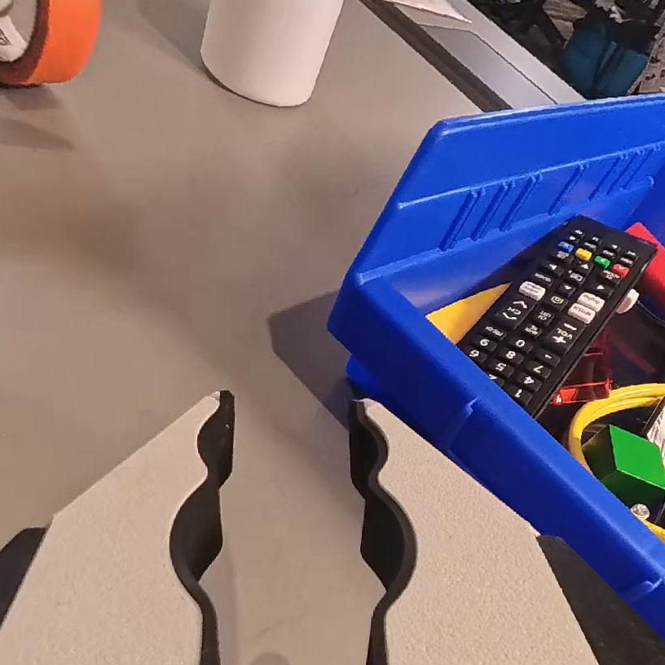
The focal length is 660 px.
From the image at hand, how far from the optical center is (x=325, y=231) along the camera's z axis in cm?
35.6

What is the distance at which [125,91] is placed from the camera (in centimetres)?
38.0

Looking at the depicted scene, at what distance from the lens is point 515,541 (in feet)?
0.301

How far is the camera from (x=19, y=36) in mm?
316

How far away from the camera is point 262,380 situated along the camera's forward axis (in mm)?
258

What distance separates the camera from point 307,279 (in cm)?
32.0

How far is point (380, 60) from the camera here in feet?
1.859

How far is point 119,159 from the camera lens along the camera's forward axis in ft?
1.085

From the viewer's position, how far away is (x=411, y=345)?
0.228 metres
